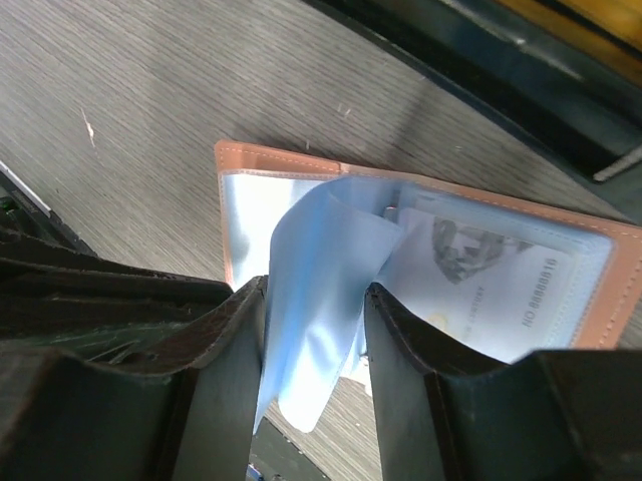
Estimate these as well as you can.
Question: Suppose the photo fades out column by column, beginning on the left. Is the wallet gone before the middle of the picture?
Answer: no

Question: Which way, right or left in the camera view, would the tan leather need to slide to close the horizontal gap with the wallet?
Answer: left

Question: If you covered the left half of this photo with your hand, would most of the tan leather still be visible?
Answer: yes

